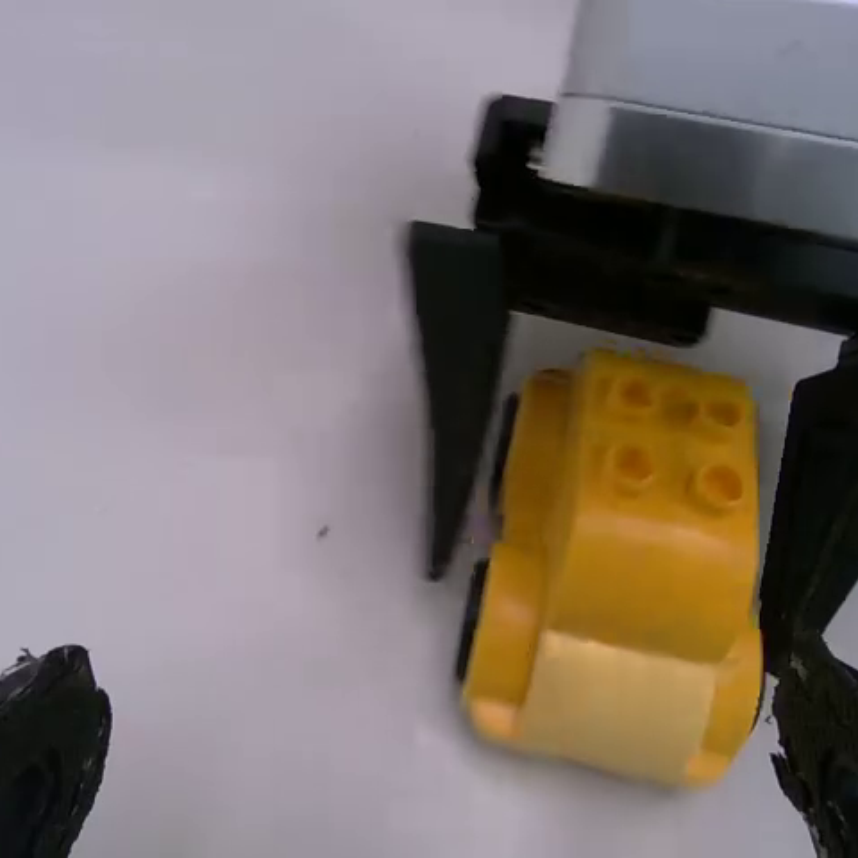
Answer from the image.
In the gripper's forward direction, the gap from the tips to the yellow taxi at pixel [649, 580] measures 0.026m.
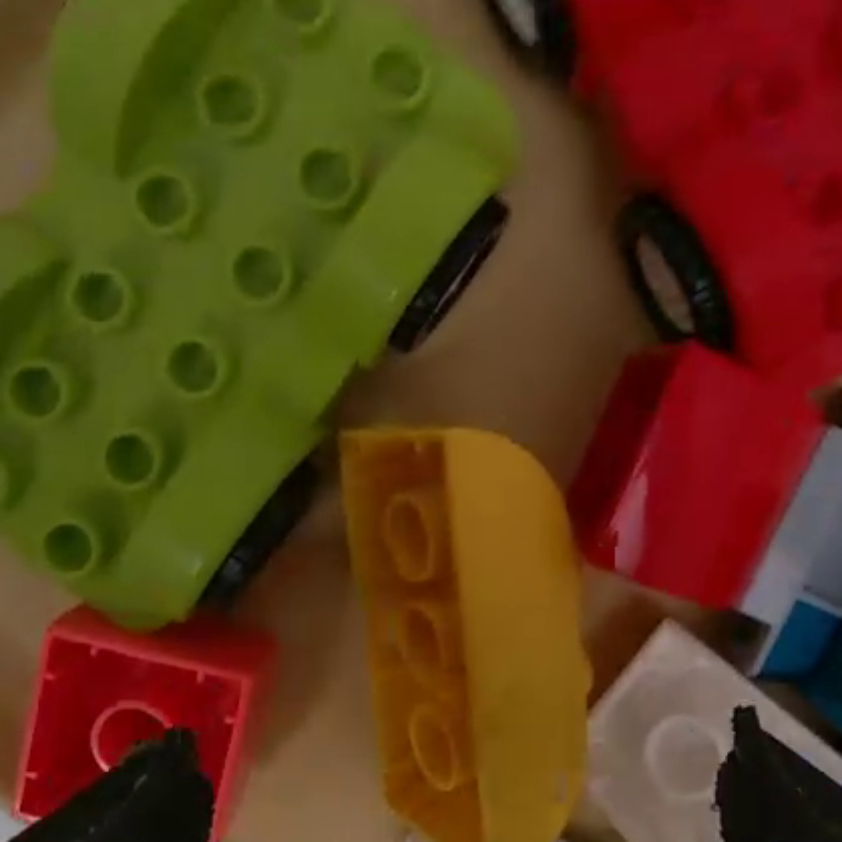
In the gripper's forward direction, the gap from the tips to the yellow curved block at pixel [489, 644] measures 0.013m.
